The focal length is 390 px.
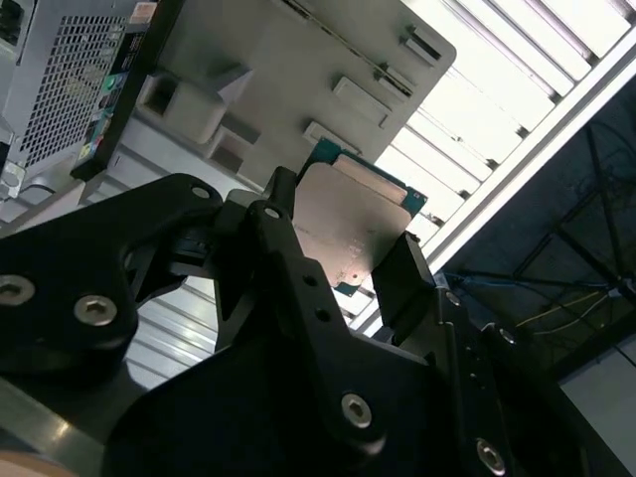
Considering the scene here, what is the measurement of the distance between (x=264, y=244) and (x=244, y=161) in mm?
311

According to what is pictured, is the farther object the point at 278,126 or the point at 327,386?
the point at 278,126

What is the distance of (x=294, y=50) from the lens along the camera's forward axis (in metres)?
0.340

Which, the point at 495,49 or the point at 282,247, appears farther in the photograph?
the point at 495,49

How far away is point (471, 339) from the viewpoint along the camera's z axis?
0.322 feet

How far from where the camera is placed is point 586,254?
133.4 cm

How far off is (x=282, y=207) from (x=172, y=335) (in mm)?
454

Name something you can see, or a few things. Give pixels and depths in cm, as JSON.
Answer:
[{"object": "cpu", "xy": [353, 224], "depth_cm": 14.2}]

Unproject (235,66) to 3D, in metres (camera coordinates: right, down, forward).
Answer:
(-0.072, -0.151, 0.347)

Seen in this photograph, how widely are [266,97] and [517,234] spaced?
123.0 cm

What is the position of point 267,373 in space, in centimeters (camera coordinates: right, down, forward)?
(-0.9, 2.5, 7.1)

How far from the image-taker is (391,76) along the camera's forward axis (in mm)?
328

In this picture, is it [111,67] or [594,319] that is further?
[594,319]

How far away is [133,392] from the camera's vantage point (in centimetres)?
6.1

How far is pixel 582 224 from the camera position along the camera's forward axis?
1.310 m

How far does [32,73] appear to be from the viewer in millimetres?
213

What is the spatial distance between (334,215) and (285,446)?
0.090 meters

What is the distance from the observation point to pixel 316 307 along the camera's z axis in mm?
78
